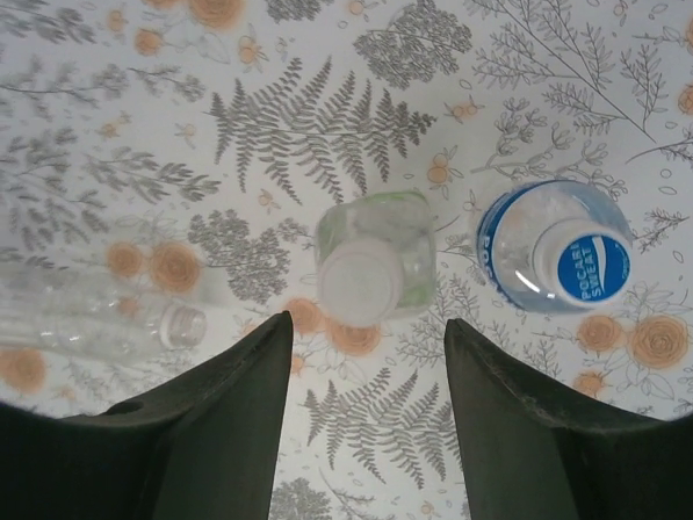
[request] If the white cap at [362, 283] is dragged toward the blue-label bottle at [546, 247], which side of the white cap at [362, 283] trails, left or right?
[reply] left
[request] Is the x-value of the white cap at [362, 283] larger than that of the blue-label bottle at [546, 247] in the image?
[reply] no
